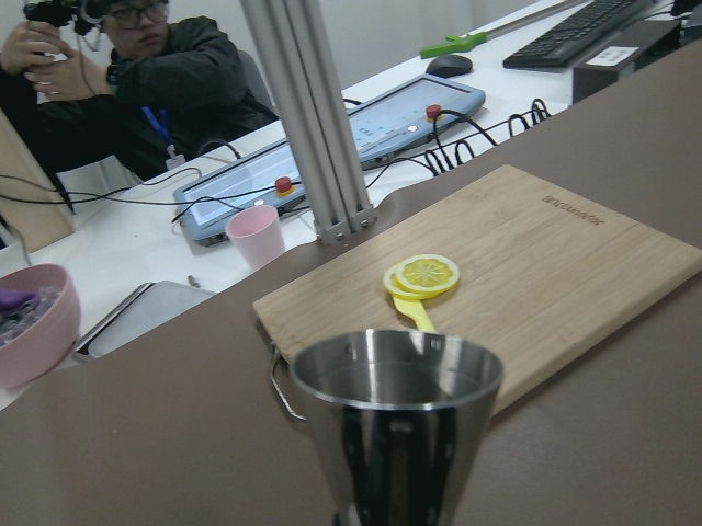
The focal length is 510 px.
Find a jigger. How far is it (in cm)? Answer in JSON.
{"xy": [398, 416], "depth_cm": 14.1}
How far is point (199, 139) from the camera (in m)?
1.222
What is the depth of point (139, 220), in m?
1.008
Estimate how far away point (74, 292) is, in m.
0.710
